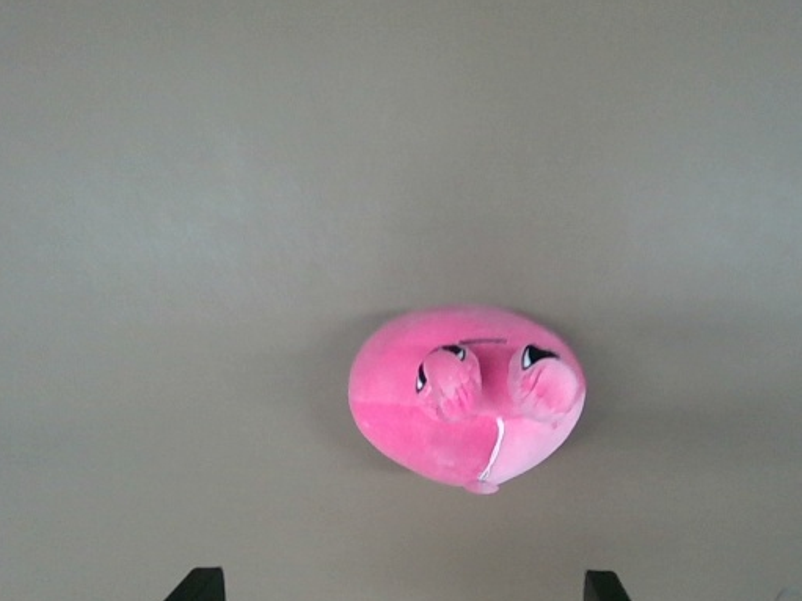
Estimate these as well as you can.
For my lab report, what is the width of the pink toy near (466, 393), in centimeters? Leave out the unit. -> 17.6
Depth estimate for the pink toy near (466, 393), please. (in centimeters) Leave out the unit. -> 38.8
